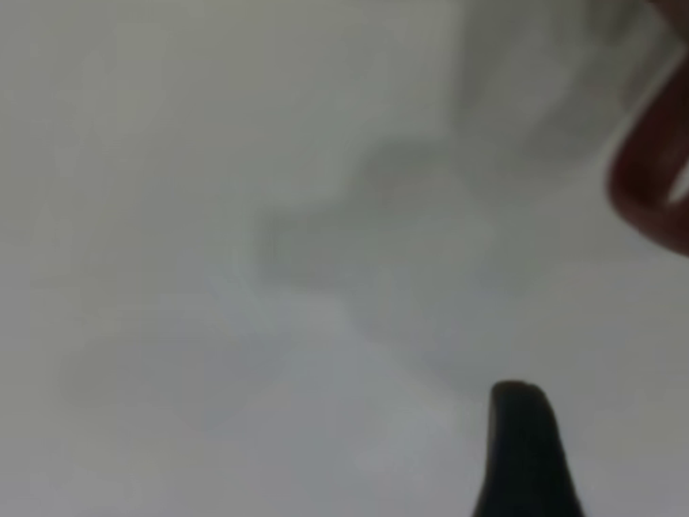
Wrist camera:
**Question:** From this vantage point, how far off is the point at (648, 327)?
a) 36.2 cm
b) 24.1 cm
**Answer:** b

**Question:** Which one's nearer, the point at (112, 392) or the point at (617, 282)?
a) the point at (112, 392)
b) the point at (617, 282)
**Answer:** b

**Question:** How do the point at (84, 490) and the point at (511, 467) compare, which is closer to the camera?
a) the point at (511, 467)
b) the point at (84, 490)
**Answer:** a

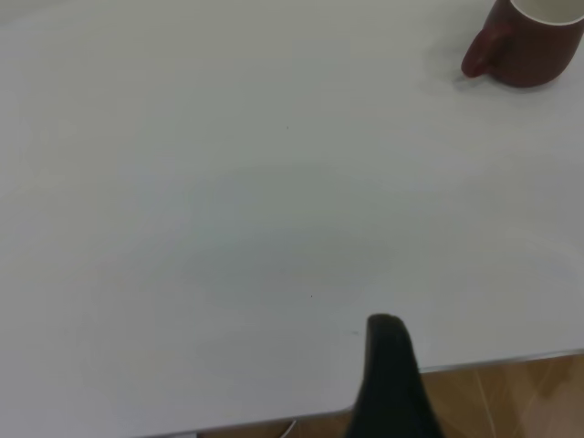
**Question:** From this vantage point, how far off is the point at (444, 96)?
a) 28.2 cm
b) 13.5 cm
c) 58.8 cm
**Answer:** c

**Question:** Which one's nearer, the point at (315, 195) or the point at (146, 397)?
a) the point at (146, 397)
b) the point at (315, 195)
**Answer:** a

**Question:** How do the point at (245, 52) and the point at (235, 302) compare, which is closer to the camera?
a) the point at (245, 52)
b) the point at (235, 302)
**Answer:** b

